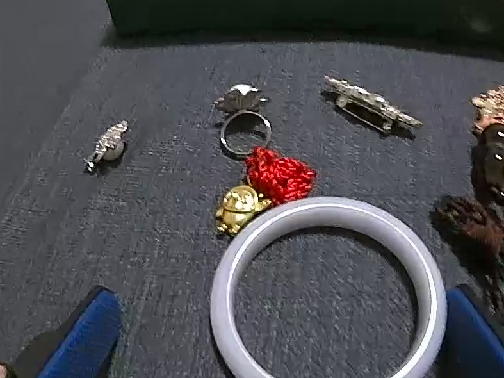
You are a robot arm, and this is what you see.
Trimming a strip off just one side edge, which side, left or right, would you crop to cut out the silver brooch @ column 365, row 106 but keep the red charm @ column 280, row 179? Answer: right
If this photo were printed as a transparency, would the silver brooch appear on the left or right when viewed face-up? Answer: right
